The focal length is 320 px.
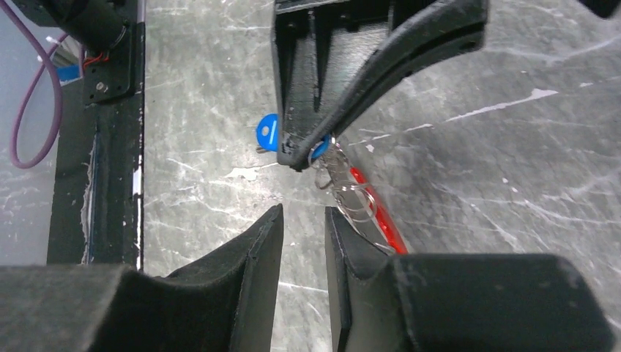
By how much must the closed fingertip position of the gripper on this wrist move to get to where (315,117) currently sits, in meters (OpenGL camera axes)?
(0.005, 0.049, -0.018)

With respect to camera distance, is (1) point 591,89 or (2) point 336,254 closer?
(2) point 336,254

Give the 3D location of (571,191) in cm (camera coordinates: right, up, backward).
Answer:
(21.3, -1.4, -26.3)

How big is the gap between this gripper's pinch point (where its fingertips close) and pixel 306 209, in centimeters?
16.0

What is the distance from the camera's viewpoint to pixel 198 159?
35.2cm

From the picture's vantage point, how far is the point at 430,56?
0.527 ft

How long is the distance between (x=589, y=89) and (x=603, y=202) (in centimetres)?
10.3

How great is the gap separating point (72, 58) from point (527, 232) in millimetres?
588

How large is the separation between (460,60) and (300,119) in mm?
230

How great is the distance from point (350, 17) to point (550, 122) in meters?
0.232

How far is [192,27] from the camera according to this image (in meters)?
0.414

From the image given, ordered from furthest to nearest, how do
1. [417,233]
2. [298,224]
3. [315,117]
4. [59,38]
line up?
[59,38] → [298,224] → [417,233] → [315,117]

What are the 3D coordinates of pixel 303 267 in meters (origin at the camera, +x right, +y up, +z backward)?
(-0.012, -0.085, -0.293)

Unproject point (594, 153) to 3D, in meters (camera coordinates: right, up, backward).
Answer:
(0.237, 0.018, -0.267)

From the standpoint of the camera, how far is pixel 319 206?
306 mm

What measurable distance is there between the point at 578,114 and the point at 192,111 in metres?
0.390

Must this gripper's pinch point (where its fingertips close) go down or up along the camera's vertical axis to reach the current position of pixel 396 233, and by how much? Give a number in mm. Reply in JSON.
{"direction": "down", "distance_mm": 33}

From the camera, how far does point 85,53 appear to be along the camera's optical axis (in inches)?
17.04

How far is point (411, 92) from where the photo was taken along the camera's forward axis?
0.320m

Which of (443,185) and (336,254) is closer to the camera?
(336,254)

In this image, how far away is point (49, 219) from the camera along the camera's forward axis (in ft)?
1.207

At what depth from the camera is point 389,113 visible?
0.318 metres

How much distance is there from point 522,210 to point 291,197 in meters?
0.205

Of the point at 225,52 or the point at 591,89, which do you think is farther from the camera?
the point at 225,52

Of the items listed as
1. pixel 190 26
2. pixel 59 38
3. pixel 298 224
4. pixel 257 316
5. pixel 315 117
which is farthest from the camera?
pixel 59 38

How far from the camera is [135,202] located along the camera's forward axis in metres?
0.353

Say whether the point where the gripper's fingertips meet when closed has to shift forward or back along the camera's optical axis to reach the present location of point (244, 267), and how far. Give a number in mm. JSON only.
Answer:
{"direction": "back", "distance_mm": 70}
